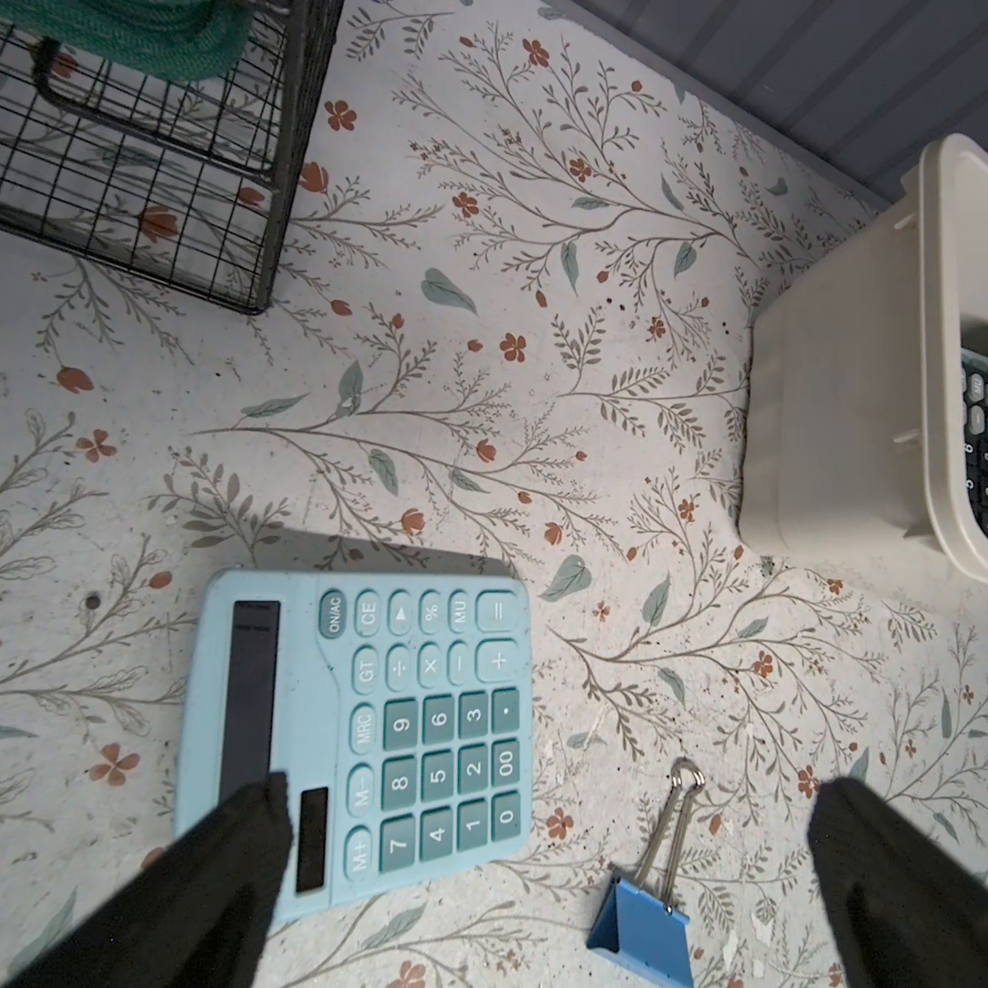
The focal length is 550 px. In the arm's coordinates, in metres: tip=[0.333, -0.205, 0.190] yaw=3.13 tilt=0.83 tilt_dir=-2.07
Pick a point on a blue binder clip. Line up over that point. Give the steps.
Blue binder clip: pixel (639, 928)
Where the gripper would land: (376, 712)
Error right in the image ~ 0.133 m
Error up in the image ~ -0.101 m
Image right, in the arm's axes = (cos(yaw), sin(yaw)) = (cos(3.13), sin(3.13)) = (-1.000, 0.012)
Image up, in the arm's axes = (-sin(yaw), cos(yaw)) = (-0.012, -1.000)
Move = error right * image right + error up * image up = 0.133 * (-1.000, 0.012) + (-0.101) * (-0.012, -1.000) = (-0.132, 0.103) m
Goal = tip + move = (0.333, -0.205) + (-0.132, 0.103) = (0.201, -0.102) m
Distance to move = sqrt((-0.132)**2 + 0.103**2) = 0.167 m
Lined up before the move (within 0.02 m)? 0.167 >= 0.02, so no
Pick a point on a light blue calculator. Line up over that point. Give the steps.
Light blue calculator: pixel (359, 684)
Where the gripper would land: (376, 712)
Error right in the image ~ -0.007 m
Error up in the image ~ 0.010 m
Image right, in the arm's axes = (cos(yaw), sin(yaw)) = (cos(3.13), sin(3.13)) = (-1.000, 0.012)
Image up, in the arm's axes = (-sin(yaw), cos(yaw)) = (-0.012, -1.000)
Move = error right * image right + error up * image up = -0.007 * (-1.000, 0.012) + 0.010 * (-0.012, -1.000) = (0.007, -0.010) m
Goal = tip + move = (0.333, -0.205) + (0.007, -0.010) = (0.340, -0.215) m
Distance to move = sqrt(0.007**2 + (-0.010)**2) = 0.012 m
Lined up before the move (within 0.02 m)? 0.012 < 0.02, so yes
